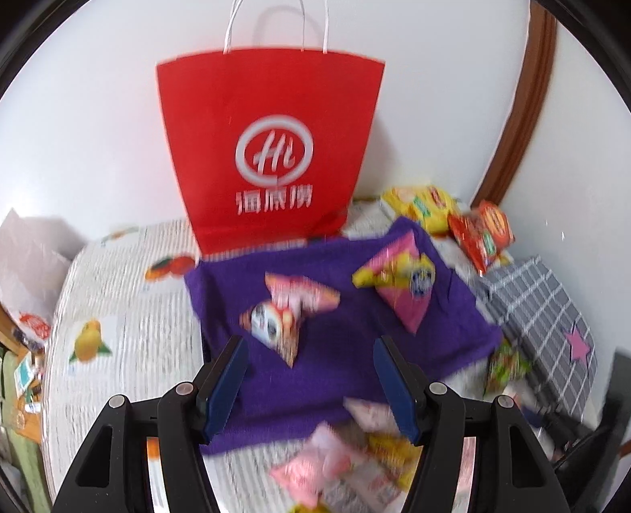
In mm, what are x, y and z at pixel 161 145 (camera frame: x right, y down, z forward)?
(-229, -174, 294)

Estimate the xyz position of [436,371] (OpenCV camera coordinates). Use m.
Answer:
(0.127, 0.117, 0.215)

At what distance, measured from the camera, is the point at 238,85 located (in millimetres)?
180

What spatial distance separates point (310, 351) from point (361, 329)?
0.066 m

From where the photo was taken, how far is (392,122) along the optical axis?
0.383m

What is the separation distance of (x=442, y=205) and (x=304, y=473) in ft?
1.573

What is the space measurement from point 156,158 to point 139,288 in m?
0.200

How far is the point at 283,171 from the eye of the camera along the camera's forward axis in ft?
0.894

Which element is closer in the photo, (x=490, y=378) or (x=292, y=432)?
(x=292, y=432)

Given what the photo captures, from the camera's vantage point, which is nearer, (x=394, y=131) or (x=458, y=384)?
(x=458, y=384)

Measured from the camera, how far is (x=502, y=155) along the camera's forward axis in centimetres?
46.6

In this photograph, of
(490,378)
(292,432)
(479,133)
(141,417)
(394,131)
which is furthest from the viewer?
(479,133)

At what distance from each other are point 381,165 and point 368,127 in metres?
0.207

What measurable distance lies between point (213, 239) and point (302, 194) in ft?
0.446

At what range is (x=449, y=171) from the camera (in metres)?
0.505

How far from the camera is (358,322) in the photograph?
0.922 ft

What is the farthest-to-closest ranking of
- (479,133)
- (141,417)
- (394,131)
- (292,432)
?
(479,133) → (394,131) → (292,432) → (141,417)

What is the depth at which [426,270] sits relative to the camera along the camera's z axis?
0.274m

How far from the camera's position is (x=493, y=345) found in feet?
0.765

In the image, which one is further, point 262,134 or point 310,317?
point 310,317

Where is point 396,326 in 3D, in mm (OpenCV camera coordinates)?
(100, 84, 281)

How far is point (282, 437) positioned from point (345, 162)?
30.4 centimetres

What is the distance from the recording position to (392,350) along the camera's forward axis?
0.316 ft
